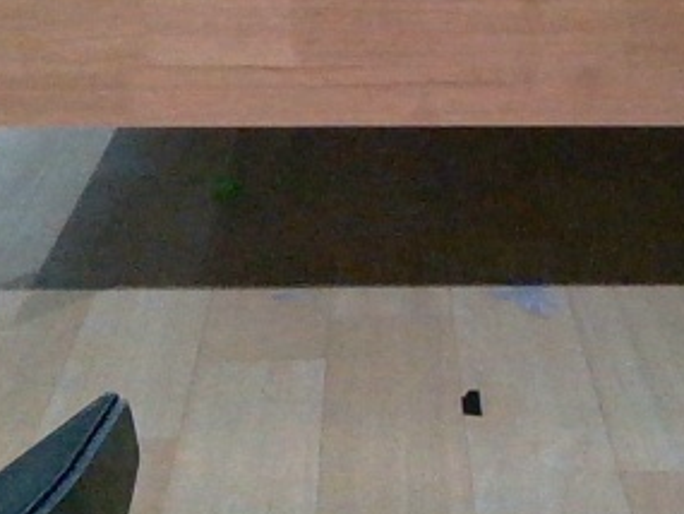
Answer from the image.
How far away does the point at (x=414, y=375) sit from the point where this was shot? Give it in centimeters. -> 91.0
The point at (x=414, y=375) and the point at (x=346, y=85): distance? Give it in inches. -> 11.4
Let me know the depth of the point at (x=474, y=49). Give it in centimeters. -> 76.5
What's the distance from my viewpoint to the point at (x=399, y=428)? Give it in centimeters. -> 84.7
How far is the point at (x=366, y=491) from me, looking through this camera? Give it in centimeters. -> 78.7
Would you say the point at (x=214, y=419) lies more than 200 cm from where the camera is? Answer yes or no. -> no
